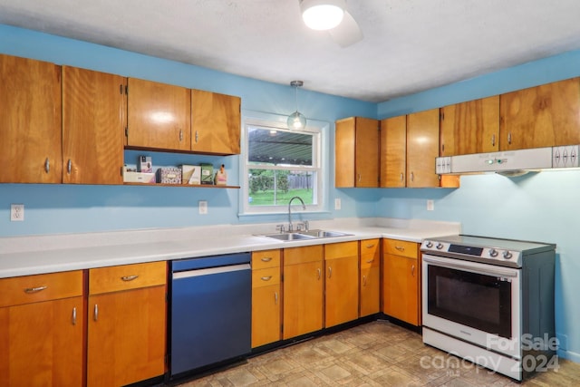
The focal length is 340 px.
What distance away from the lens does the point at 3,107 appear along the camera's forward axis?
207 cm

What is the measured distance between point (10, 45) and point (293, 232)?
268 cm

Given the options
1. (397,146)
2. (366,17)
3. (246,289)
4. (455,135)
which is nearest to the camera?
(366,17)

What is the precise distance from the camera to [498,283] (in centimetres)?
248

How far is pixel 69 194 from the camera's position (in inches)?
98.8

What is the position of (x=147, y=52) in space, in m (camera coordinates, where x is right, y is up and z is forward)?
(-1.15, 1.14, 2.75)

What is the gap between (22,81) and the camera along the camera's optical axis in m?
2.12

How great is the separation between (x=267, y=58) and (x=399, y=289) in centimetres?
247

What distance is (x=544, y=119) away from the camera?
8.46ft

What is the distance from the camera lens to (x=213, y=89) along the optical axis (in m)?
3.16

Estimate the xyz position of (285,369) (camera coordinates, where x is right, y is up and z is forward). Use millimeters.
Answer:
(-31, -1316, 2561)

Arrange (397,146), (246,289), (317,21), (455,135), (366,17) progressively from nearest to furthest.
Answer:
(317,21) → (366,17) → (246,289) → (455,135) → (397,146)

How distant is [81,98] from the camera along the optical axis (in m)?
2.29

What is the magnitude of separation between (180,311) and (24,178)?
1301 mm

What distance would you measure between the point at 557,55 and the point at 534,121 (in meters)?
0.67

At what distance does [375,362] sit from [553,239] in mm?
1774

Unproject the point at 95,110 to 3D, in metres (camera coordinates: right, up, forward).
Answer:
(-1.33, 0.57, 2.34)

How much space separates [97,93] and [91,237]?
3.47 feet

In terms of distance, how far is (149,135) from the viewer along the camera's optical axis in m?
2.55

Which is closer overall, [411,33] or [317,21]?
[317,21]

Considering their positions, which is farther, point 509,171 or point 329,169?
point 329,169

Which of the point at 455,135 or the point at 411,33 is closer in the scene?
the point at 411,33

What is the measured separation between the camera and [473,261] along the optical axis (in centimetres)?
264
